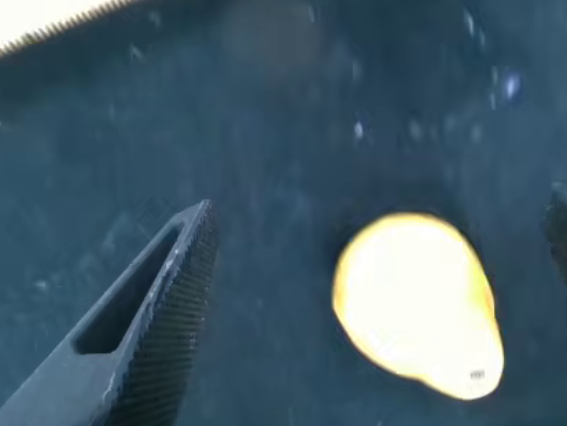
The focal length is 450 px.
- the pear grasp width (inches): 3
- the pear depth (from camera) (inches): 6
